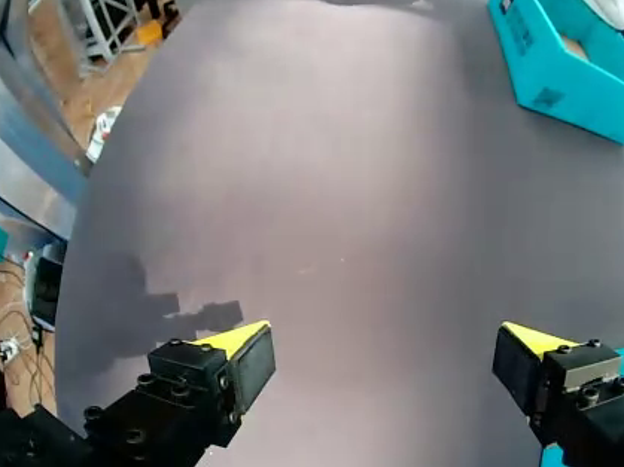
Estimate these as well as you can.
The spot at pixel (x=198, y=317) is at a depth of thirty-two centimetres.
In camera coordinates, the spot at pixel (x=474, y=161) has a depth of thirty-seven centimetres.
Seen from the camera, the spot at pixel (x=572, y=211) lies at a depth of thirty-four centimetres.
The estimated depth of the spot at pixel (x=475, y=226) from the camera is thirty-four centimetres.
The camera sees the spot at pixel (x=395, y=147) at a depth of thirty-eight centimetres.
